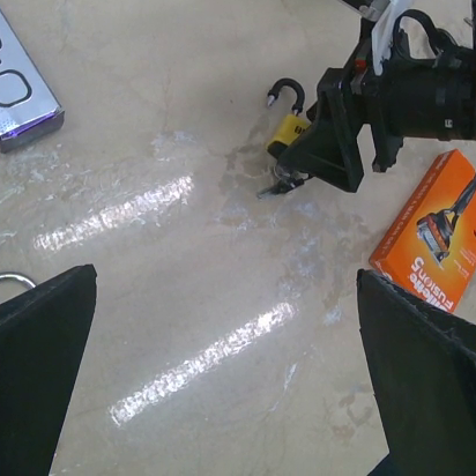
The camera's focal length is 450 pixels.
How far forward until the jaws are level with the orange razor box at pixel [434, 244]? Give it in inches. 7.6 in.
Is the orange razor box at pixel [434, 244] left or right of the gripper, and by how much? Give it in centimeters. 20.1 cm right.
